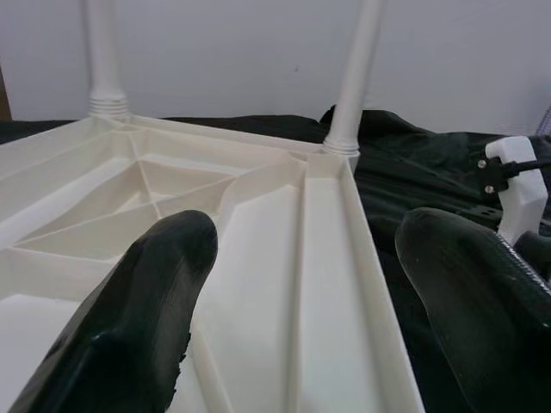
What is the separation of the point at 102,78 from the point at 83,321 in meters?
0.539

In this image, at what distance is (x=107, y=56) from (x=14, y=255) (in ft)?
1.335

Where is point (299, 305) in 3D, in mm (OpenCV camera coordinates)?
(10, 50, 183)

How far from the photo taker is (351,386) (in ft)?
0.474

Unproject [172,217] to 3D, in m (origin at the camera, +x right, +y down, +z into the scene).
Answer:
(-0.032, 0.002, 0.104)

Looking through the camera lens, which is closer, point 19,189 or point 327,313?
point 327,313

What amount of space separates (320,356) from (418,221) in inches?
3.43

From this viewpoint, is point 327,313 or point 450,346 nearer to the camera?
point 450,346

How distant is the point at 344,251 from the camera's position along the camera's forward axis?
0.762ft

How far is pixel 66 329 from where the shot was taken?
0.062 metres

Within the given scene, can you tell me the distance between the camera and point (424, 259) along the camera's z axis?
0.088 m

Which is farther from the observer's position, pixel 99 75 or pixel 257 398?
pixel 99 75

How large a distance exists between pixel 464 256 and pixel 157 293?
0.201 feet

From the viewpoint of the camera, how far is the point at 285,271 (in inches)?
8.96

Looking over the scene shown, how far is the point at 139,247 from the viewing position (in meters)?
0.076

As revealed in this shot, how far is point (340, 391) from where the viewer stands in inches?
5.57

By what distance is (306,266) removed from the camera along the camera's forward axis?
21.4cm

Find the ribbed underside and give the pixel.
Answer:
[258, 214]
